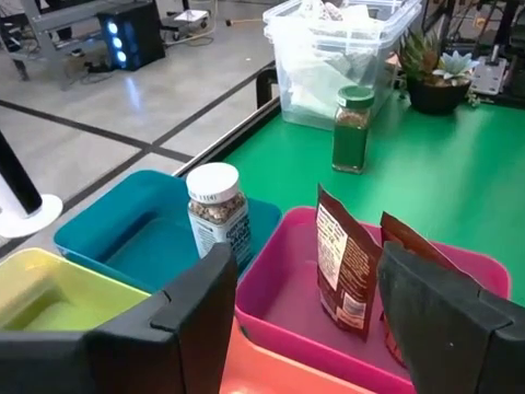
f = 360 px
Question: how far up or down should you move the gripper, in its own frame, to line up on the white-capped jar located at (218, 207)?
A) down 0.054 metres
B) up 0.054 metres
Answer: A

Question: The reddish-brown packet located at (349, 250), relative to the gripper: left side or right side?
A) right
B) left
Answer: A

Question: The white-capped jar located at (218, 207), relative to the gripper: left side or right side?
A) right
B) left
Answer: B

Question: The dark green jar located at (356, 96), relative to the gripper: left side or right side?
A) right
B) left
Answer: A

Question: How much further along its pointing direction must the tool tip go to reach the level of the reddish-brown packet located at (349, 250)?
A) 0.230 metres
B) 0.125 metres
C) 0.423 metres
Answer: B

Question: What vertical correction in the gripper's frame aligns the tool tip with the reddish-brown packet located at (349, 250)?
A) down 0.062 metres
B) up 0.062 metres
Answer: A

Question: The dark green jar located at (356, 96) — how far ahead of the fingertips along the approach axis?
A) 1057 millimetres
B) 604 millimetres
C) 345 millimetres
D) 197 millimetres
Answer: C

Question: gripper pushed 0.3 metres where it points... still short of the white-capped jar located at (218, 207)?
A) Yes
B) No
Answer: B

